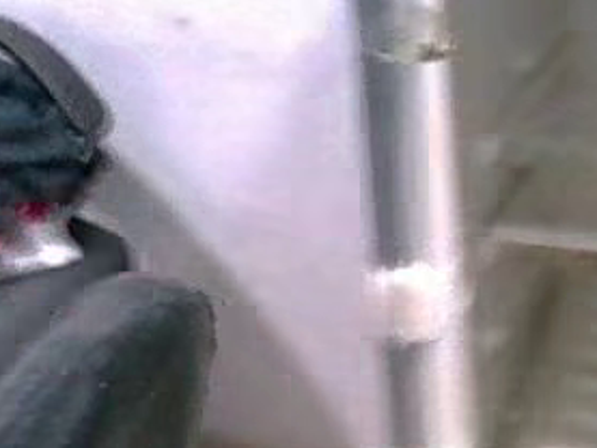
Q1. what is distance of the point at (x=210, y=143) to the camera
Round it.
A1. 93 centimetres

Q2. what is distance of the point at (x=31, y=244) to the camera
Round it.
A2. 91 centimetres

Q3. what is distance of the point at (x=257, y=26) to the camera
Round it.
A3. 84 centimetres

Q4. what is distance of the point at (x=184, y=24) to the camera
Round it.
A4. 88 centimetres

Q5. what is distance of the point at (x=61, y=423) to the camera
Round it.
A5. 7 centimetres

